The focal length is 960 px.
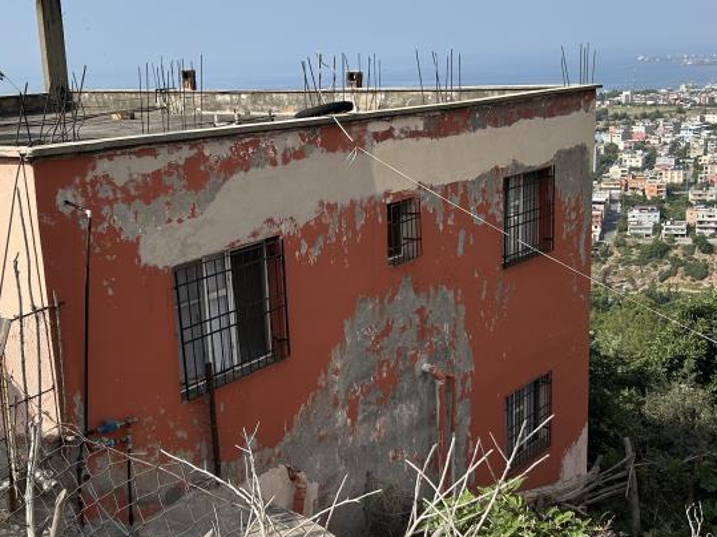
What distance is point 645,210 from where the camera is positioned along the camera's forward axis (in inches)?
2772

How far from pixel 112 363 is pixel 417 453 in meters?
5.18

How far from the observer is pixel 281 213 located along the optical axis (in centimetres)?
993

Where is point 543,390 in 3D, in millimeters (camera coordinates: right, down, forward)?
(2874, 1902, 15028)

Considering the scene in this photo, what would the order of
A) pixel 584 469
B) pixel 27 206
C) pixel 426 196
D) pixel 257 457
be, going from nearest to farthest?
pixel 27 206 < pixel 257 457 < pixel 426 196 < pixel 584 469

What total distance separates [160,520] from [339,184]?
160 inches

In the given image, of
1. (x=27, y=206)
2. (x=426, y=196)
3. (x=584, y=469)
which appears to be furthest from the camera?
(x=584, y=469)

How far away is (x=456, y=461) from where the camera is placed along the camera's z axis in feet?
42.5

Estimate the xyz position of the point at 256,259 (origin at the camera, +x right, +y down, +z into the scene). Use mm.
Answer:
(-1076, -90, 9962)

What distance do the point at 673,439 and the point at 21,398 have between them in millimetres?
14025

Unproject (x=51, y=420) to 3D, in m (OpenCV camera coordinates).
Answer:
(-2.65, 1.31, 8.10)

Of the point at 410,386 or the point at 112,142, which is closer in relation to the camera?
the point at 112,142

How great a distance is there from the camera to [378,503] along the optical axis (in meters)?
11.8

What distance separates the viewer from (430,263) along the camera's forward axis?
39.7 ft

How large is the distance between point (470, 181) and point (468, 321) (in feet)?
6.21

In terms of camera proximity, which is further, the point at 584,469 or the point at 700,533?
the point at 584,469

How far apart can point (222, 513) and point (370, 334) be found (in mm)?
3121

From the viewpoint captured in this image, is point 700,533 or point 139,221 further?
point 700,533

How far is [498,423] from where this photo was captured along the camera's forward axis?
13.9 meters

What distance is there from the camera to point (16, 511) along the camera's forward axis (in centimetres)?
806

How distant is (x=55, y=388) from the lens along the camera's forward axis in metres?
8.06

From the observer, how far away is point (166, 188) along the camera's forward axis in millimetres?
8665

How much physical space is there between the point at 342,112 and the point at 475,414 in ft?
16.0
